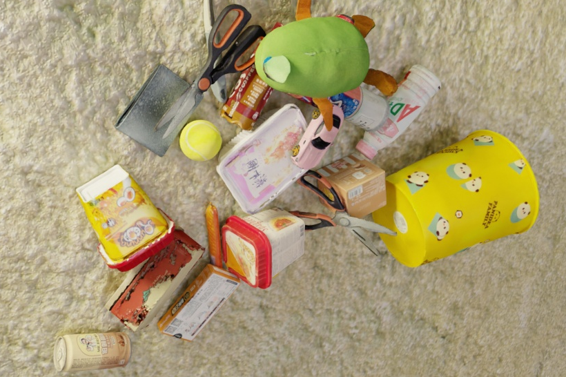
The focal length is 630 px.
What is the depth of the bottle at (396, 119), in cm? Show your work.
Edge pixels: (430, 71), (363, 155)
Actual size ≈ 20.4 cm
Apparent size = sqrt((430 - 363)^2 + (155 - 71)^2) = 107 px
Depth = focal length * actual size / apparent size = 630 * 20.4 / 107 = 120.1 cm
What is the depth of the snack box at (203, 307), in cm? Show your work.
Edge pixels: (225, 270), (169, 335)
Actual size ≈ 15.5 cm
Apparent size = sqrt((225 - 169)^2 + (335 - 270)^2) = 86 px
Depth = focal length * actual size / apparent size = 630 * 15.5 / 86 = 113.5 cm
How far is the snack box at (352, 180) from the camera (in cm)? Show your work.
Edge pixels: (341, 158), (378, 209)
Actual size ≈ 11.8 cm
Apparent size = sqrt((378 - 341)^2 + (209 - 158)^2) = 63 px
Depth = focal length * actual size / apparent size = 630 * 11.8 / 63 = 118.0 cm
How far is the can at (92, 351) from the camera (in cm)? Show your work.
Edge pixels: (53, 353), (131, 348)
Actual size ≈ 12.9 cm
Apparent size = sqrt((131 - 53)^2 + (353 - 348)^2) = 78 px
Depth = focal length * actual size / apparent size = 630 * 12.9 / 78 = 104.2 cm
